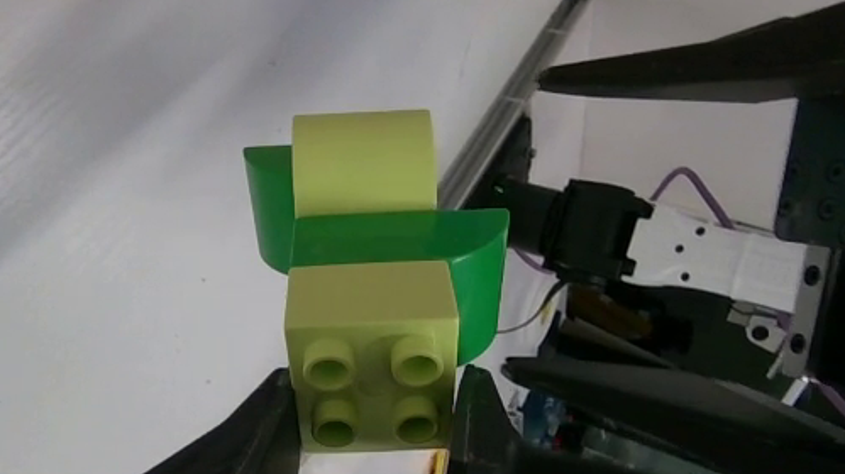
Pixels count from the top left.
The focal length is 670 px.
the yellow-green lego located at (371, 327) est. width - 31 millimeters
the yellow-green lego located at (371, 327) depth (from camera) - 121 millimeters
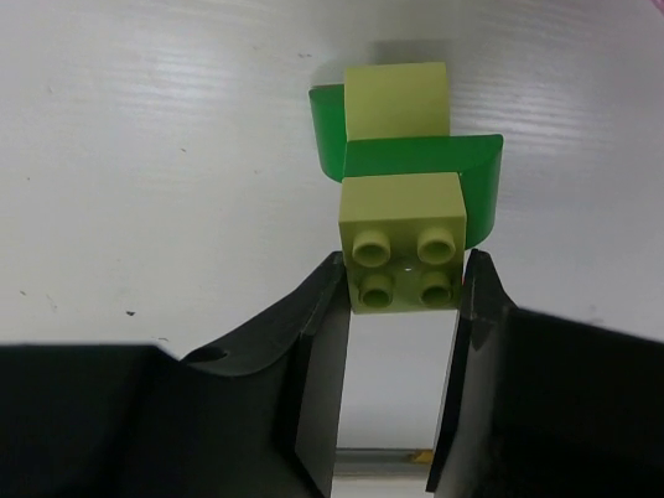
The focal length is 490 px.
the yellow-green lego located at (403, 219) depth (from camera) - 121 millimeters
